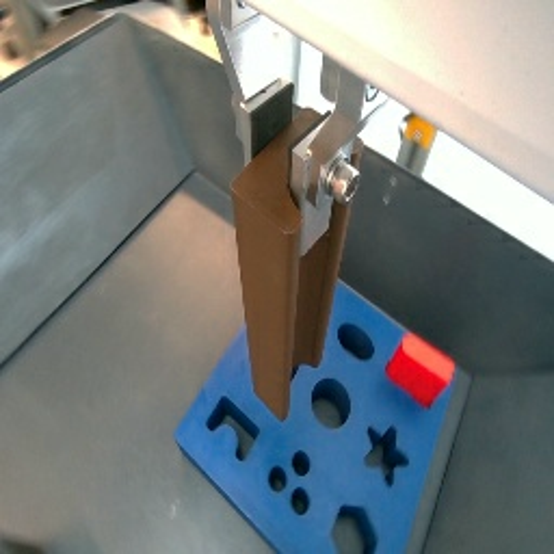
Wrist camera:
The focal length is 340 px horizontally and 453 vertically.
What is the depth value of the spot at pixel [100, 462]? 38.3 centimeters
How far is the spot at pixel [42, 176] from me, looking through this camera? 45.3 centimeters
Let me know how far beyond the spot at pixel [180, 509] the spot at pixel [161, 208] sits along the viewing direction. 18.6 centimeters
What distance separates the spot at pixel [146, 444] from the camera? 39.2 centimeters
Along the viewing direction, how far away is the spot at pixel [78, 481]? 37.3 centimeters
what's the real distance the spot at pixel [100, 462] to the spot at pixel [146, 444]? 5.1 centimeters
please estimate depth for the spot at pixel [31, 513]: 35.9 centimeters
